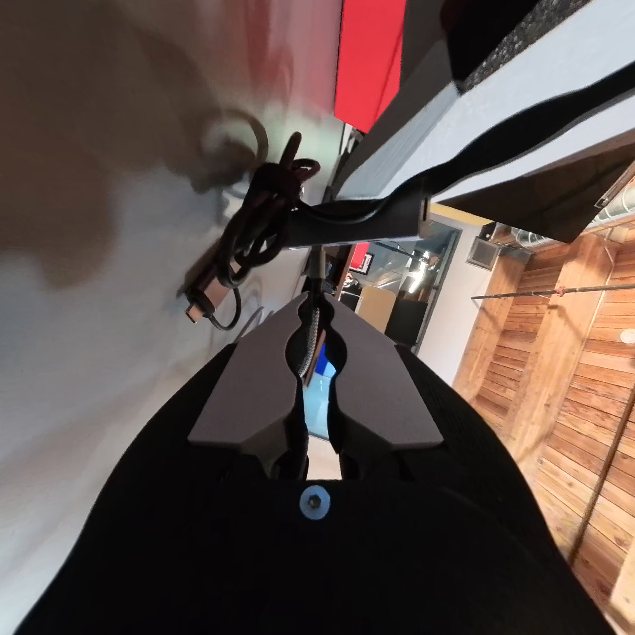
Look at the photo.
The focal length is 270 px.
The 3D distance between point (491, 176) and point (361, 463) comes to 10.9 centimeters.
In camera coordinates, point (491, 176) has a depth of 9.9 centimeters.
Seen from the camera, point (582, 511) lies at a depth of 226.0 centimeters.
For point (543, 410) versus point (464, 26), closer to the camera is point (464, 26).
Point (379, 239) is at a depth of 11.5 centimeters.
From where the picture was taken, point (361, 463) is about 7.4 centimeters away.
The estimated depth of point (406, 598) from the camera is 4.0 centimeters.
